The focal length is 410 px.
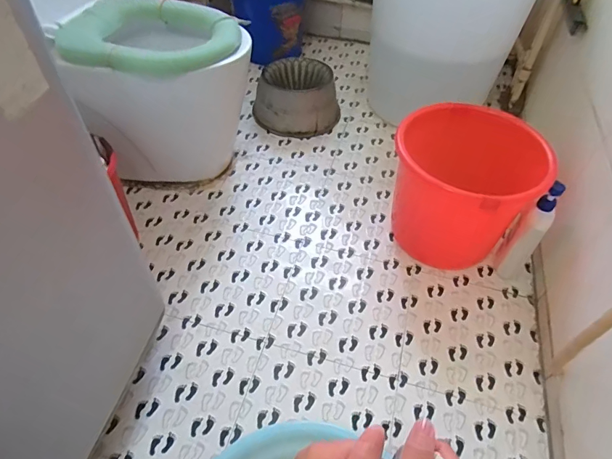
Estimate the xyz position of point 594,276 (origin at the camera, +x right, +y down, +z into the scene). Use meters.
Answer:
(0.569, 0.092, 0.811)

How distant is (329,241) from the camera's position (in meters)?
1.137

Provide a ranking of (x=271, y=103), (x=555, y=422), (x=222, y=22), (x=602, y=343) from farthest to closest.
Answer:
(x=271, y=103)
(x=222, y=22)
(x=555, y=422)
(x=602, y=343)

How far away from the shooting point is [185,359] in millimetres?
908

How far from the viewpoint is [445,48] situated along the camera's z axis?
4.497ft

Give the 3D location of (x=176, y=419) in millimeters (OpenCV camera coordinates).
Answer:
(-261, 383, 830)

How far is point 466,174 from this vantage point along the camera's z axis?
973 mm

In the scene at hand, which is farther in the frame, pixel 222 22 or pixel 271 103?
pixel 271 103

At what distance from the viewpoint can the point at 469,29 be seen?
4.313ft

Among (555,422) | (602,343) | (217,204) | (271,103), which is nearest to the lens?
(602,343)

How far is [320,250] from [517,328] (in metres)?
0.516

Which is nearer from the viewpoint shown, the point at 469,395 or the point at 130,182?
the point at 469,395

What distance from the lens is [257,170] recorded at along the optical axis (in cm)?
132.9

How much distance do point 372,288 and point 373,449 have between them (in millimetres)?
749

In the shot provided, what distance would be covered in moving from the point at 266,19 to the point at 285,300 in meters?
1.213

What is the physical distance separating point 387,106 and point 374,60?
168 mm

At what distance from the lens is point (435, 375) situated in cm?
90.2

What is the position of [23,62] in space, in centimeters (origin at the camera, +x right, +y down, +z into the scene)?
(-27.7, -16.3, 40.4)

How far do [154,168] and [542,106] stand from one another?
120.8 cm

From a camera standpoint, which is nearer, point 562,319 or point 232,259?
point 562,319

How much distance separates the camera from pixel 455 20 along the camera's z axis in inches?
51.59

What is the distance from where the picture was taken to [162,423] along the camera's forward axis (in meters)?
0.824

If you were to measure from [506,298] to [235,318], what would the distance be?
2.206 feet
